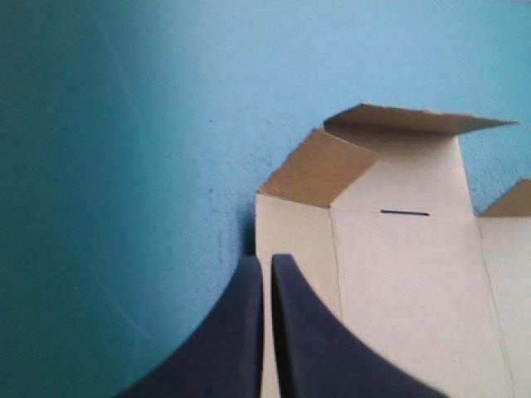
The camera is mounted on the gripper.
Question: As the image shows it, is the brown cut-cardboard box seen at [426, 279] left or right of the smooth teal-green cover seen at [150, 112]?
Answer: right

Question: Using the brown cut-cardboard box seen at [426, 279] as the anchor, which vertical direction in the image is the smooth teal-green cover seen at [150, 112]? Answer up or down.
Answer: up

Question: Would a 800 millimetres advance of the gripper push its fingertips past the spot where they're even with the smooth teal-green cover seen at [150, 112]? Write 1 for yes and 0 for no.
Answer: 1

